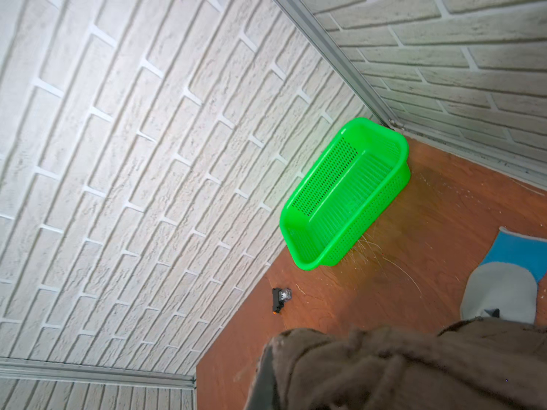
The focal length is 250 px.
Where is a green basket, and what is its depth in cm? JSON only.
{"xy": [356, 179], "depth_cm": 72.8}
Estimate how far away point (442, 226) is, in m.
0.498
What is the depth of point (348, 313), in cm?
58.6
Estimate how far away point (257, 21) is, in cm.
56.1
